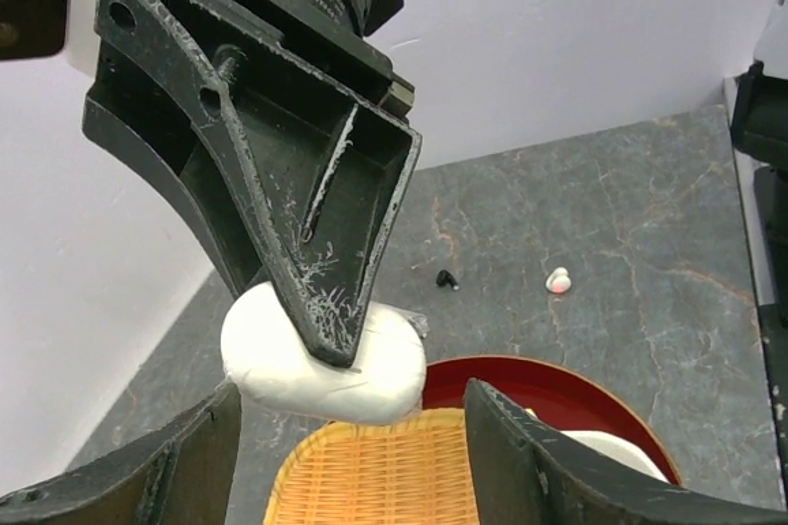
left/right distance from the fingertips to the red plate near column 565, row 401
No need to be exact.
16 cm right

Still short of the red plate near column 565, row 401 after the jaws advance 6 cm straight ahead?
yes

